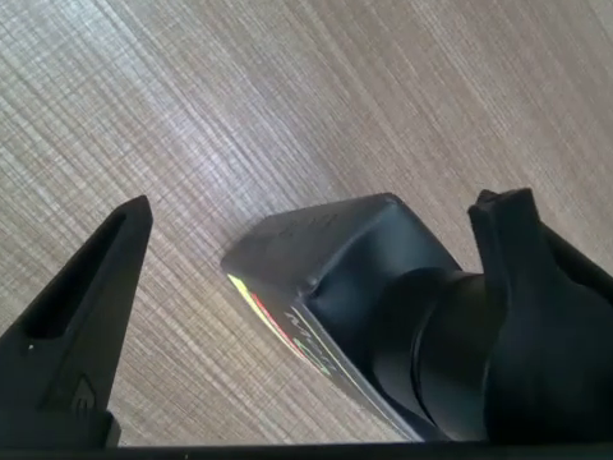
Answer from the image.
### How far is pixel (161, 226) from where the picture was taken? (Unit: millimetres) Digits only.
172

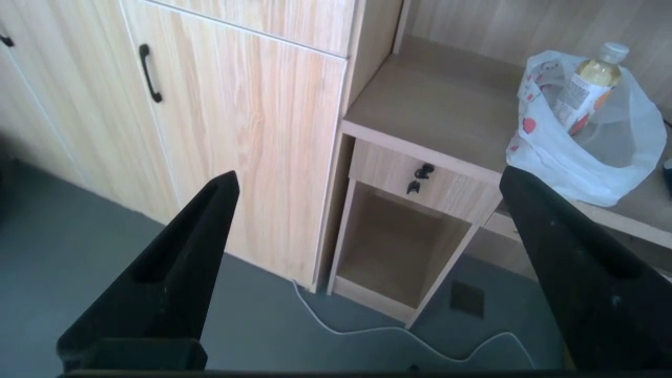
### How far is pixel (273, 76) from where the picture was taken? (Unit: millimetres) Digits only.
587

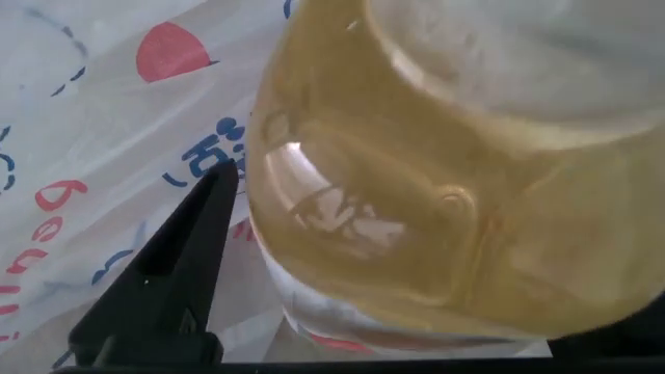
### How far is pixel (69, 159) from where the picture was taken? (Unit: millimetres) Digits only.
123

